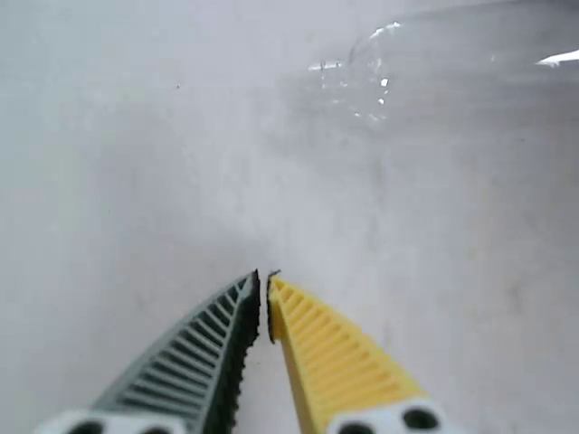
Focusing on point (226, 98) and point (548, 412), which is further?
point (226, 98)

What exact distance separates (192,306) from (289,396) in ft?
0.172

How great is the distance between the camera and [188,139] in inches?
7.53

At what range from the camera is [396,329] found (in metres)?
0.146

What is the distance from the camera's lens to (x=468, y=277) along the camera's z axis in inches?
5.73

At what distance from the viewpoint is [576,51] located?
0.162m

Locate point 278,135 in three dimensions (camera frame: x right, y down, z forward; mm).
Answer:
(-6, -37, 180)

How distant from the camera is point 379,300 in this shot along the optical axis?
0.150m

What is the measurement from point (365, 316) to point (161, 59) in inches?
6.36

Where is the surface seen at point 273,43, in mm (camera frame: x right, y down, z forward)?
(-8, -84, 195)

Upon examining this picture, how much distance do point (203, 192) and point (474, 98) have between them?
120 mm

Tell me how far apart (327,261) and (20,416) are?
0.146 metres

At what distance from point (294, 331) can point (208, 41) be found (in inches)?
6.29

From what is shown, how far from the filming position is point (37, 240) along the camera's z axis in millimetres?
196

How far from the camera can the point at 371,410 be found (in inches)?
3.13

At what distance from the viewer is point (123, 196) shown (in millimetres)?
191

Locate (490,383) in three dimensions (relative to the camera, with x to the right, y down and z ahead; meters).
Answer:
(0.066, 0.054, 0.135)

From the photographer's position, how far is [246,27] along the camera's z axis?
0.663 ft

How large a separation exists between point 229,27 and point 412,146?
11.1cm

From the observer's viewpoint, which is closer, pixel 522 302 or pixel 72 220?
pixel 522 302
